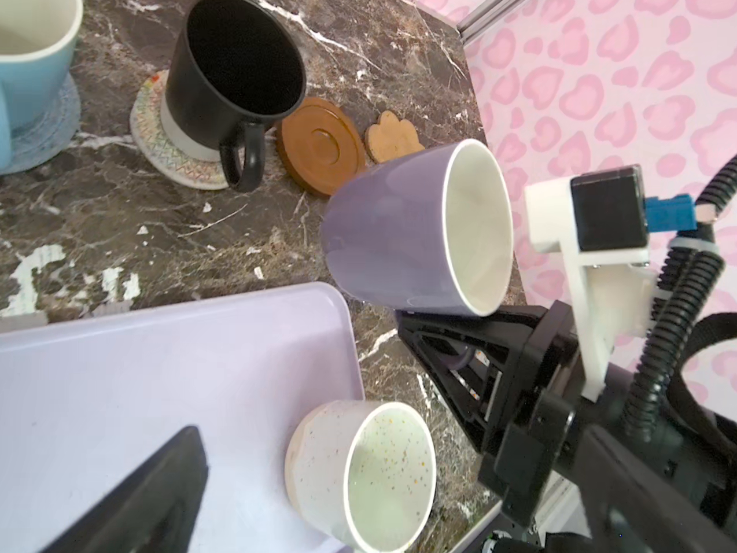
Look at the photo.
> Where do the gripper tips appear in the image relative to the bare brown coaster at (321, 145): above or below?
below
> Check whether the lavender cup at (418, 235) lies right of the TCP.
yes
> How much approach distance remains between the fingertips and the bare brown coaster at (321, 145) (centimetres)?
36 centimeters
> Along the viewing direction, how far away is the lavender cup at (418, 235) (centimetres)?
19 centimeters
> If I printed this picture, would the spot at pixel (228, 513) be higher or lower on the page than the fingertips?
lower
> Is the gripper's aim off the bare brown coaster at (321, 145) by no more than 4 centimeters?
no
